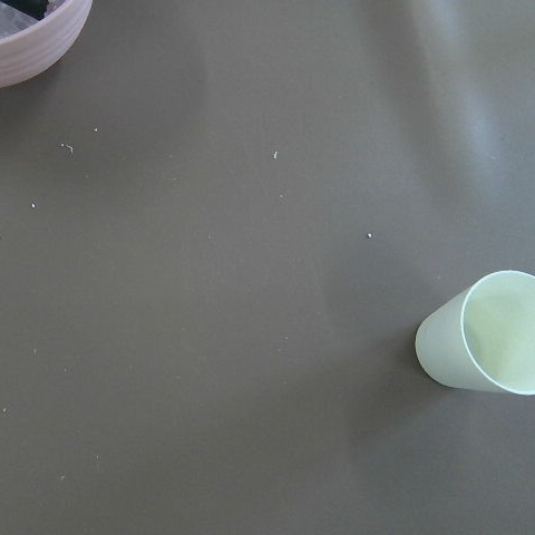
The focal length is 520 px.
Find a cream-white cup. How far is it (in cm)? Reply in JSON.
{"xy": [502, 337], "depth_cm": 38.0}
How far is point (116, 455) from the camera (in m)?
0.350
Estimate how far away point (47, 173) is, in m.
0.402
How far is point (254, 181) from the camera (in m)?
0.418
